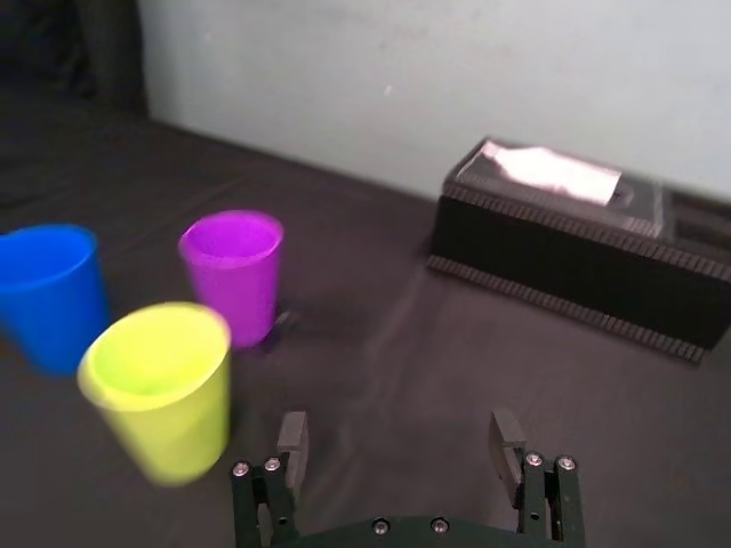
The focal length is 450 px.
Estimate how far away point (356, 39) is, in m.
0.753
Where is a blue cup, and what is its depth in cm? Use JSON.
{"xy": [49, 293], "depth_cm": 25.8}
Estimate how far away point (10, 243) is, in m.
0.280
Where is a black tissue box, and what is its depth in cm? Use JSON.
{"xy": [571, 246], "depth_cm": 35.5}
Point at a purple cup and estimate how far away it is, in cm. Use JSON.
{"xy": [234, 275], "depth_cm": 28.1}
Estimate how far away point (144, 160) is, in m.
0.569
